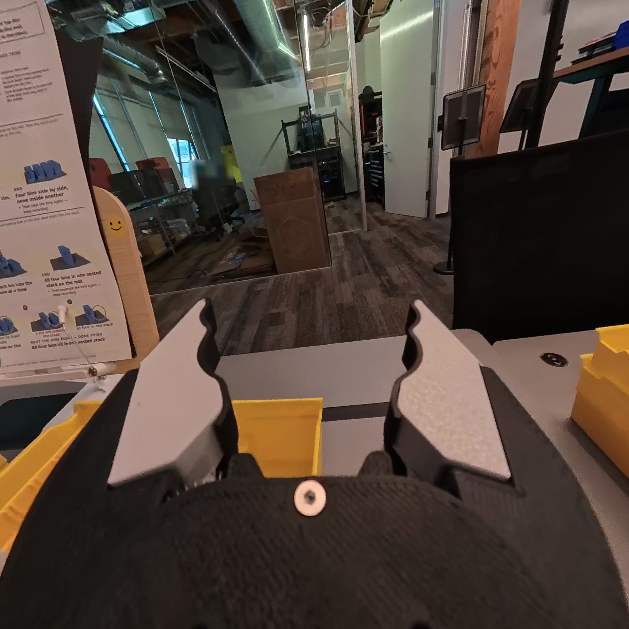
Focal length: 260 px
Looking at the spot at pixel x=409, y=452 and the spot at pixel x=326, y=364, what sits nearer the lens is the spot at pixel x=409, y=452.
The z-distance from the camera to the spot at pixel x=81, y=22 is 9.6 ft.
Between the spot at pixel x=166, y=178 and the spot at pixel x=275, y=176, the lens is nearest to the spot at pixel x=275, y=176.
Of the spot at pixel x=612, y=303 and the spot at pixel x=378, y=295, the camera is closer to the spot at pixel x=612, y=303.
